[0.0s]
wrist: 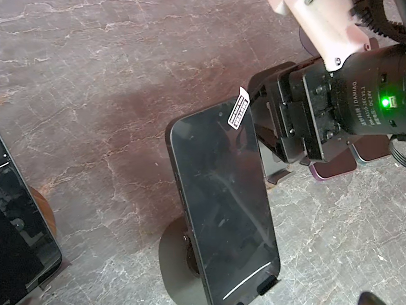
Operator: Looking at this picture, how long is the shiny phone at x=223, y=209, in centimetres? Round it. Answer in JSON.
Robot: {"value_cm": 14}
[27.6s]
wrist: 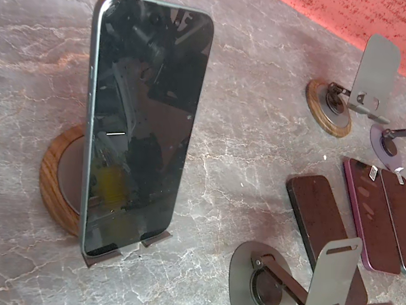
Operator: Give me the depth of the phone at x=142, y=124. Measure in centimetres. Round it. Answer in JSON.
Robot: {"value_cm": 17}
